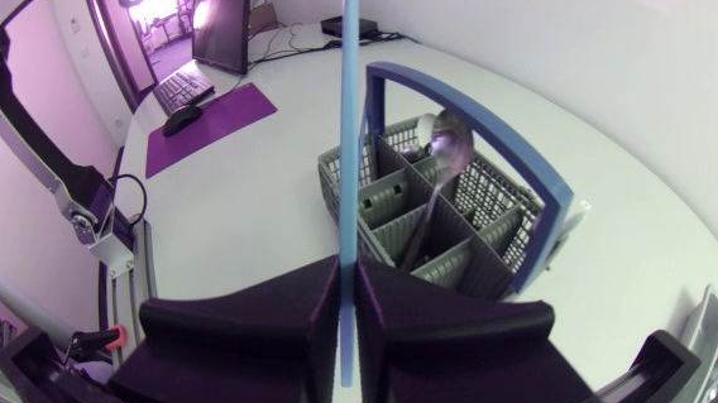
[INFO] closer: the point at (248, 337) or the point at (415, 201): The point at (248, 337).
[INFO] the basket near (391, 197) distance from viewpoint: 30.2 centimeters.
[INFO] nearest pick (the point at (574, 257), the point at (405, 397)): The point at (405, 397).
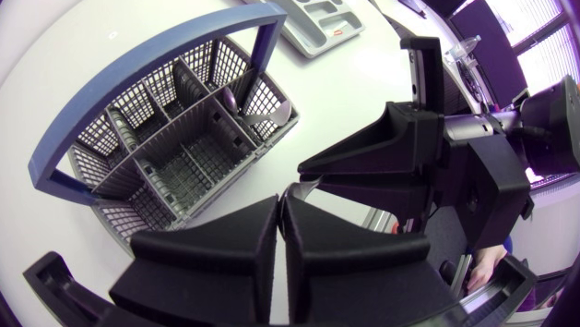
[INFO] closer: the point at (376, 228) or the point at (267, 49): The point at (267, 49).
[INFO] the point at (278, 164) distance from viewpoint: 32.5 centimeters.
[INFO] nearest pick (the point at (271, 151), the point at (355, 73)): The point at (271, 151).
